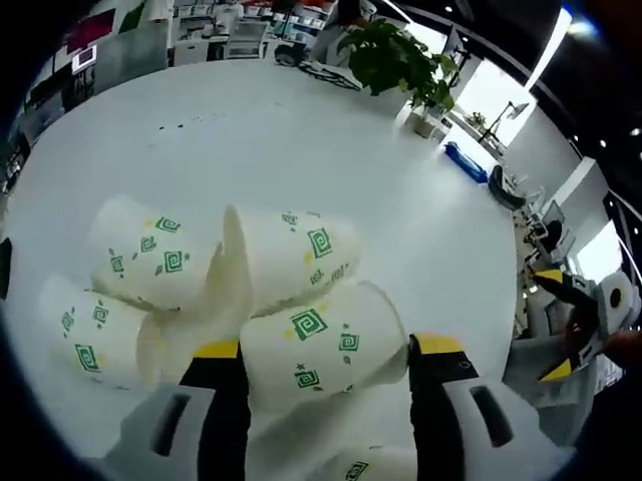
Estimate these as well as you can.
Input: Now find how far point (184, 237) is from point (223, 161). Answer in inches.
Output: 6 in
Input: Tell me the distance between the camera and point (305, 321). Answer in inches.
Output: 4 in
Input: Depth of point (223, 161) from the viewer? Answer in inches.
Output: 9 in
Input: Quick one: depth of point (450, 210)? Answer in inches.
Output: 13 in
Input: Point (184, 237) or point (444, 371): which one is farther away from the camera?
Output: point (184, 237)
